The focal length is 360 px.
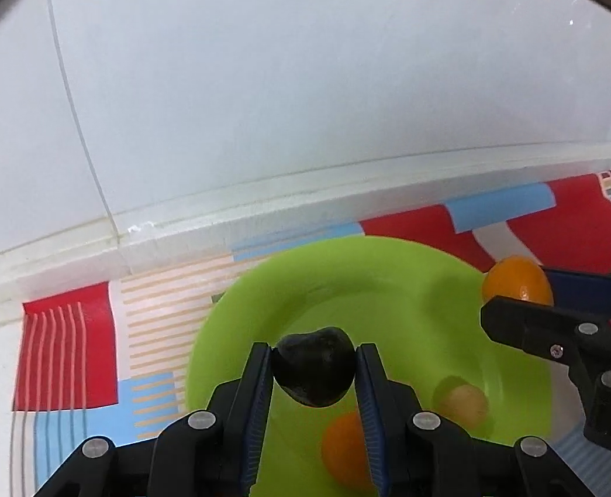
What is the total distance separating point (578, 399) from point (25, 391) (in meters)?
0.381

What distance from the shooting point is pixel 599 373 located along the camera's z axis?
68 mm

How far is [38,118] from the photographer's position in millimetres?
172

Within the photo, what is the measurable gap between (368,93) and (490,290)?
0.562 ft

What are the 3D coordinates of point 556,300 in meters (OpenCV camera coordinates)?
(0.108, 0.021, 0.126)

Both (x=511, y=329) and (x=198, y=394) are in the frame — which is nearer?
(x=511, y=329)

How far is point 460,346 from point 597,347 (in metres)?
0.145

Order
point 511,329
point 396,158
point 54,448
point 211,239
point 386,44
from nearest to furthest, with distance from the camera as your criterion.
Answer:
point 511,329
point 54,448
point 386,44
point 211,239
point 396,158

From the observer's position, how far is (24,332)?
0.211 meters

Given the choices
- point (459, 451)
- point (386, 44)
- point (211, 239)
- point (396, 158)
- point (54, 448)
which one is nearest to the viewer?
point (459, 451)

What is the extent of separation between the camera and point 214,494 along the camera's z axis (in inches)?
2.42

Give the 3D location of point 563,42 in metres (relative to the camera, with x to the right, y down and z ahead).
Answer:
(0.254, -0.210, 0.245)

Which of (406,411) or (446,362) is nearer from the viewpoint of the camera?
(406,411)

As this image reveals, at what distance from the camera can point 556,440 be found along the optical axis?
15.8cm

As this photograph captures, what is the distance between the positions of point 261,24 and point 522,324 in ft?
0.684

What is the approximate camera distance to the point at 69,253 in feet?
0.763

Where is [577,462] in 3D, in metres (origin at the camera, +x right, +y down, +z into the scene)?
(0.168, 0.130, 0.144)

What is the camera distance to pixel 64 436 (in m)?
0.165

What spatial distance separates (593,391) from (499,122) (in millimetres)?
297

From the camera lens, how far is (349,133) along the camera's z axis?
25.9 centimetres

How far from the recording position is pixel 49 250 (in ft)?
0.751

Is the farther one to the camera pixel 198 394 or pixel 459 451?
pixel 198 394

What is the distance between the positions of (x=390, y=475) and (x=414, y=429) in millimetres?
12
